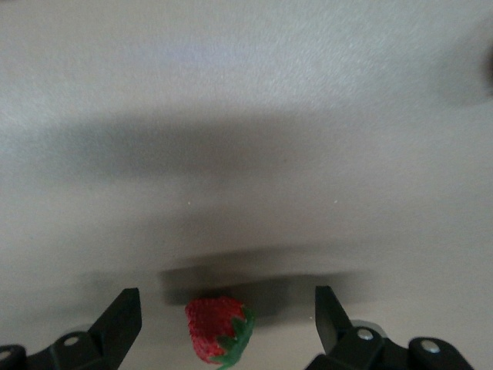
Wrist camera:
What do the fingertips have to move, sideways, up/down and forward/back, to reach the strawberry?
0.002 m left, 0.004 m down, 0.022 m back.

